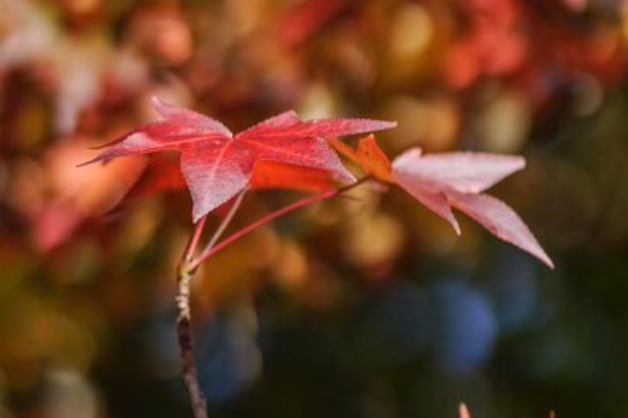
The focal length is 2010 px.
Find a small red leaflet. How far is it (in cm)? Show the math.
Pixel: (238, 152)
Opposite edges: (86, 162), (393, 124)
Size in pixels = sqrt((393 - 86)**2 + (162 - 124)**2) = 309 px
True size ~ 9.6 cm
Distance = focal length * true size / size in pixels = 2010 * 9.6 / 309 = 62.4 cm
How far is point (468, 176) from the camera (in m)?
0.676
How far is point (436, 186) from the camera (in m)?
0.668
